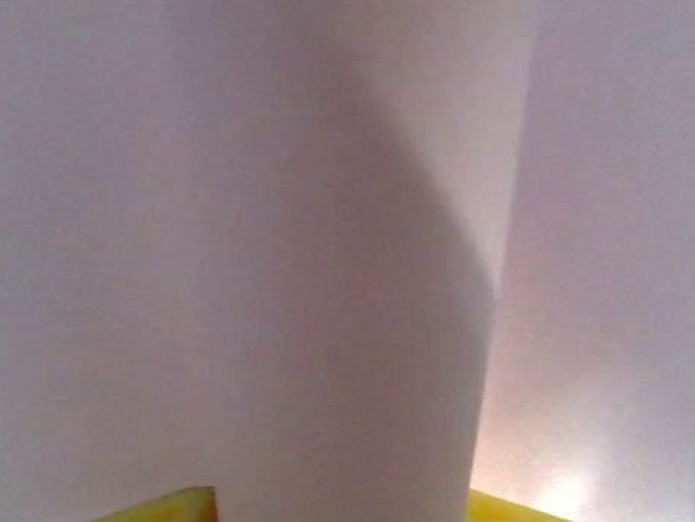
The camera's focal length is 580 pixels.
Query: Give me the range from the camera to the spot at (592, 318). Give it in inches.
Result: 3.9
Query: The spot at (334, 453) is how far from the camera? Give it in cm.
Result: 9.0
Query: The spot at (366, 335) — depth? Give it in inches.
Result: 3.6
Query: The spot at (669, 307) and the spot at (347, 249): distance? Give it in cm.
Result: 5.6
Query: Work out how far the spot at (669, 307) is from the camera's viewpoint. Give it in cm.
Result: 10.0
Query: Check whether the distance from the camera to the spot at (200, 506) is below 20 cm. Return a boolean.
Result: True
